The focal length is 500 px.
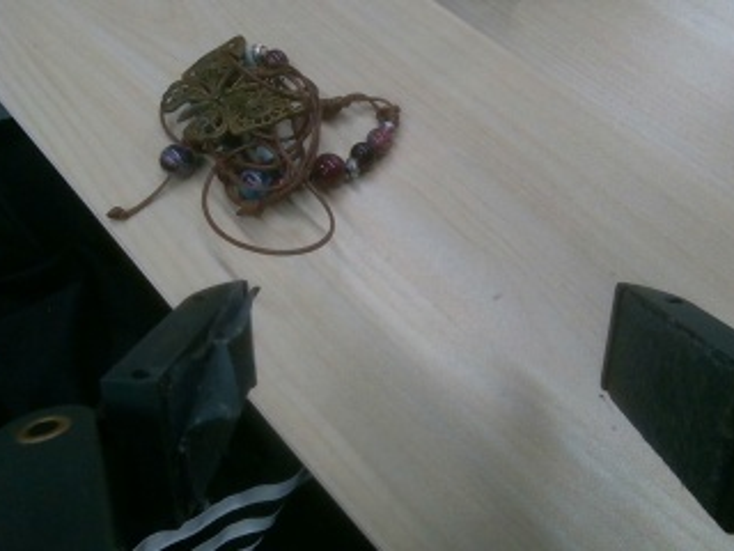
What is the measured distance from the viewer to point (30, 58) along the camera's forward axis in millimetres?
179

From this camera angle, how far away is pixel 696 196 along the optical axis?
0.482 feet

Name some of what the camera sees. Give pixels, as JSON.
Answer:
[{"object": "bracelet", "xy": [255, 127]}]

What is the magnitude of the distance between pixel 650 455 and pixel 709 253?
61 mm

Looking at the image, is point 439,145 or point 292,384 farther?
point 439,145

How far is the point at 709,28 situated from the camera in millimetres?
171

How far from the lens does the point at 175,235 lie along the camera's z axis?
150mm

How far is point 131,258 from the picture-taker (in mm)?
147

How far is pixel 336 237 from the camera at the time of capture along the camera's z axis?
14.7 centimetres

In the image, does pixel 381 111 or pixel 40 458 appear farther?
pixel 381 111

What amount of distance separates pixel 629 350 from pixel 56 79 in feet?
0.64

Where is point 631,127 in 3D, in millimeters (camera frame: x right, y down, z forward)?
(85, -48, 157)

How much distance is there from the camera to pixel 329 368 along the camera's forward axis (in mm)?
133

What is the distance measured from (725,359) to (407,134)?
0.377 feet

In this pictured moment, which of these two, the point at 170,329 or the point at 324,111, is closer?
the point at 170,329

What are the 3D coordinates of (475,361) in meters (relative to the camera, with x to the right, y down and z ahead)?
(0.029, 0.023, 0.132)

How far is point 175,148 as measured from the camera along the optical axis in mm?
152

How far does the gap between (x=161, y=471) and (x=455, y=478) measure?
0.08 metres
